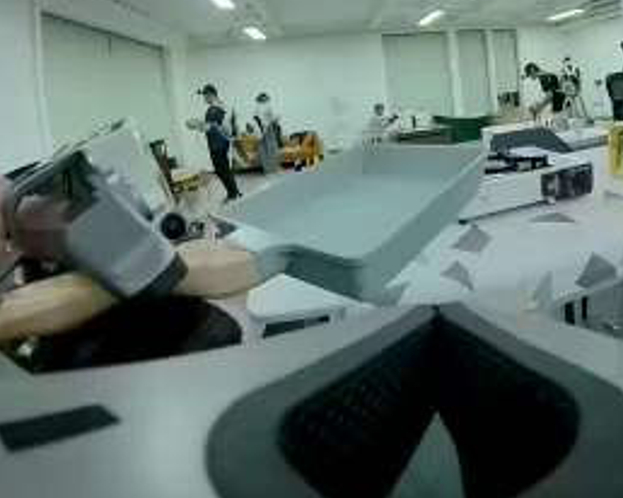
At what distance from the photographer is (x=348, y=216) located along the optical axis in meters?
0.349

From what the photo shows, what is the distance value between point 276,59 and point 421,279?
5521mm

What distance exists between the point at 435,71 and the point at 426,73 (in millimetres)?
168

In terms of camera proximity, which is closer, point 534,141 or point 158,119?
point 534,141

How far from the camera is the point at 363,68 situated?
5155 mm

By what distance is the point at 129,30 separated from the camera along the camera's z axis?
4.364 m

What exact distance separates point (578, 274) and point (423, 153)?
1.181 ft

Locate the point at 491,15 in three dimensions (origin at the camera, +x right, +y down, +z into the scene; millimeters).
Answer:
(2441, -3285, 4041)

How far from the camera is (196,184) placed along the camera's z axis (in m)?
5.799

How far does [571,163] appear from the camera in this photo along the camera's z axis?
62.6 cm

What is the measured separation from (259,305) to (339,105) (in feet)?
17.595

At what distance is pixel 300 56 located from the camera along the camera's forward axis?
202.96 inches

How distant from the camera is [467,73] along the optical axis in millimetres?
4584

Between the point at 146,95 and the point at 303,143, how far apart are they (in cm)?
257.9

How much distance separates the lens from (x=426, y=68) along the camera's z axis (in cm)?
483.8

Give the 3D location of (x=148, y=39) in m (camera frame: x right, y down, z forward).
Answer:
(-2.492, -2.717, 4.747)

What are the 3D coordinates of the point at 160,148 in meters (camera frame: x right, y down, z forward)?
(-1.965, -1.165, 4.704)

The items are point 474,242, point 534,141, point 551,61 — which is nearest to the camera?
point 474,242

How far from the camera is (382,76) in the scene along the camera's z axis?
202.72 inches

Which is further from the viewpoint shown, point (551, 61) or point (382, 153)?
point (551, 61)

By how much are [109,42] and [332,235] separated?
5339 millimetres

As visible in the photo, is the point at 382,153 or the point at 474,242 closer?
the point at 382,153

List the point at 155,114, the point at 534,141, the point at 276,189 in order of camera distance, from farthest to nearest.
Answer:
1. the point at 155,114
2. the point at 534,141
3. the point at 276,189
